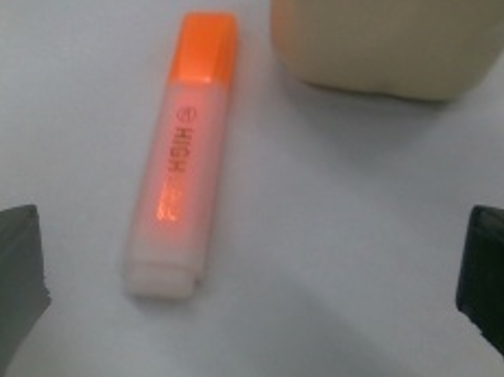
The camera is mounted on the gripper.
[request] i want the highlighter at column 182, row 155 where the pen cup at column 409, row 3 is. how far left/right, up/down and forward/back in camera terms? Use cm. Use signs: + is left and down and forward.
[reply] -6.7, -4.3, -2.3
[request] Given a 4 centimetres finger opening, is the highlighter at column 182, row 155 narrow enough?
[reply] yes
